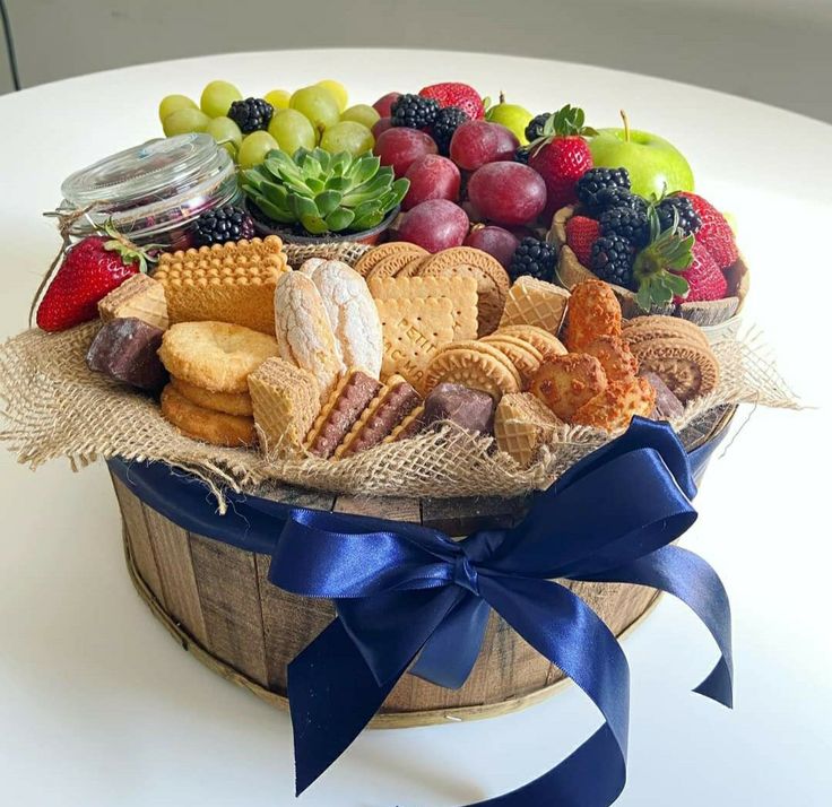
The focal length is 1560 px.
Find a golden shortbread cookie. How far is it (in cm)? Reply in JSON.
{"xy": [224, 283], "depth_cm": 77.8}
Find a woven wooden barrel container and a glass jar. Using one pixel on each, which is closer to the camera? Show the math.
Woven wooden barrel container: at (287, 623), depth ≈ 74.1 cm
Glass jar: at (154, 190), depth ≈ 85.1 cm
Comparison: 74.1 < 85.1
Closer: woven wooden barrel container
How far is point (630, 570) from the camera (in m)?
0.704
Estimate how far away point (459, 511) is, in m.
0.694
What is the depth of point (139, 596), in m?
0.823
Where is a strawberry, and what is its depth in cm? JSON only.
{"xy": [562, 156], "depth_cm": 90.9}
